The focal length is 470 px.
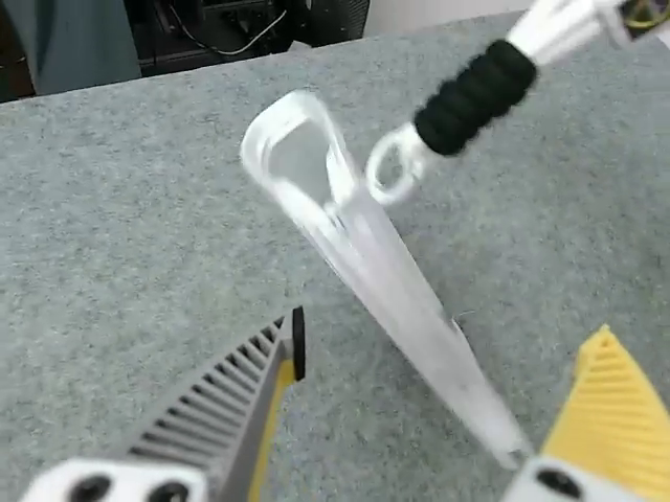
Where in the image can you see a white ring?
[394,174]

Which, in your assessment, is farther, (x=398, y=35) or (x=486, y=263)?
(x=398, y=35)

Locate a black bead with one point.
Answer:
[477,90]

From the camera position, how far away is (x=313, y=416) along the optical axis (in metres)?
0.324

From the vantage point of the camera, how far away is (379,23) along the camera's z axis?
1.300 m

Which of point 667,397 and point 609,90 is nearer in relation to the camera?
point 667,397

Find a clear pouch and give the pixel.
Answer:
(387, 271)

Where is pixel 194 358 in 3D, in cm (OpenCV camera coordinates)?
(-9.0, 7.8, 33.5)

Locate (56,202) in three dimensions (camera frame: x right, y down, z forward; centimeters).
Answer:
(-21.6, -3.6, 38.8)

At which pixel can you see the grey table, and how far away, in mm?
(126, 209), 392 mm

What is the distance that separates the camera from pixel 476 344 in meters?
0.365

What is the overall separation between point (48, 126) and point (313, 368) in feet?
1.046

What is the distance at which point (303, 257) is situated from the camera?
15.24 inches

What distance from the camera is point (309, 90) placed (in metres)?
0.491

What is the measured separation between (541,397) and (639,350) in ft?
0.323

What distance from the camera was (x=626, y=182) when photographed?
474 millimetres

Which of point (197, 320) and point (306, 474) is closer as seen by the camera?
point (306, 474)

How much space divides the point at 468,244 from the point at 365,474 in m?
0.207

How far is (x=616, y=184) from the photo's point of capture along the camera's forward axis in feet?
1.544

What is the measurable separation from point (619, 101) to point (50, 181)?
0.590m

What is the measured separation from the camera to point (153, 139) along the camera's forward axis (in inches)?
17.04
